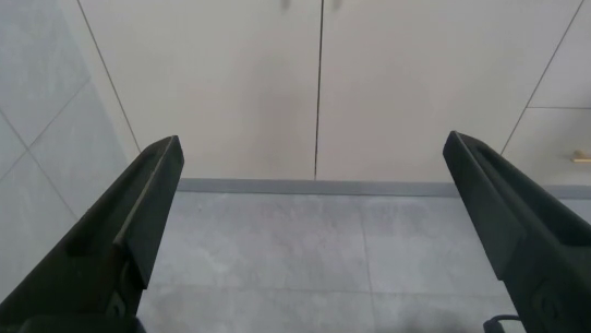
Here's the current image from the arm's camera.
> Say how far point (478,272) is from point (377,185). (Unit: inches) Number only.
12.3
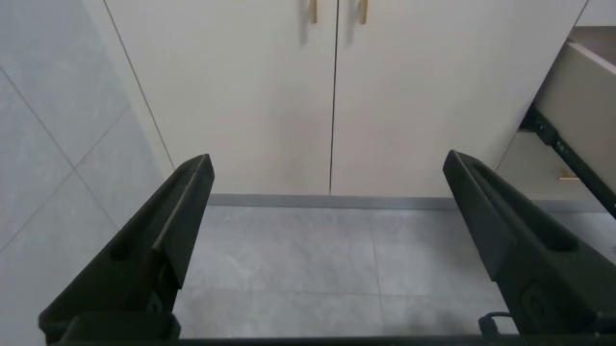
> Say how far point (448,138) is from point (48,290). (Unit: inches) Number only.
32.4
